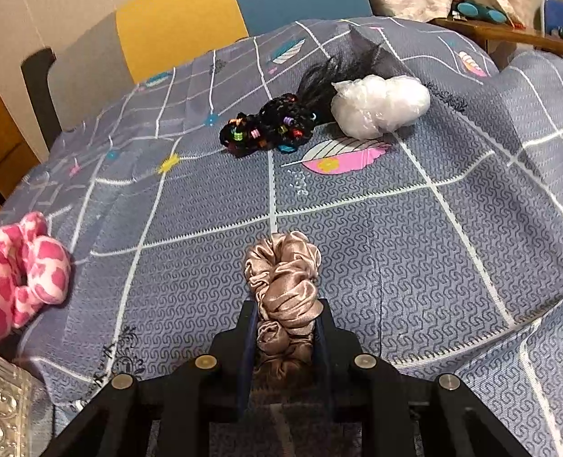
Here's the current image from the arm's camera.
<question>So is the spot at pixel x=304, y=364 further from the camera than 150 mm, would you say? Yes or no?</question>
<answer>No</answer>
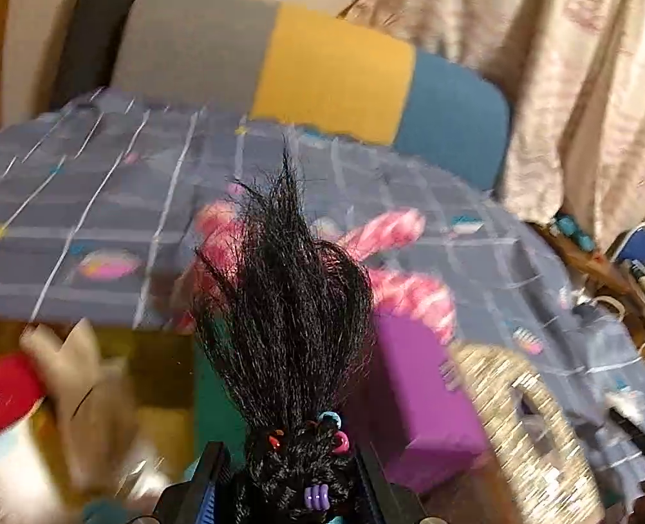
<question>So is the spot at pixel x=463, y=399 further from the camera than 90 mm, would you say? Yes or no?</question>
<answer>Yes</answer>
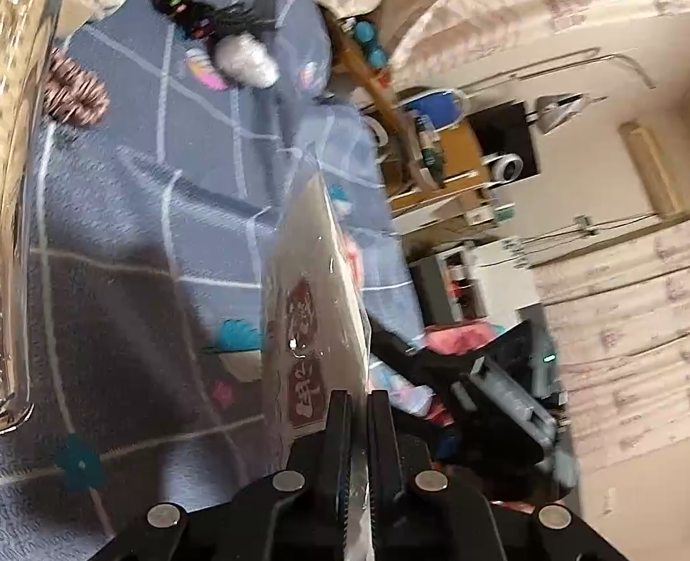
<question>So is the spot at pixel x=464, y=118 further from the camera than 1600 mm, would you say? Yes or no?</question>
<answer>Yes</answer>
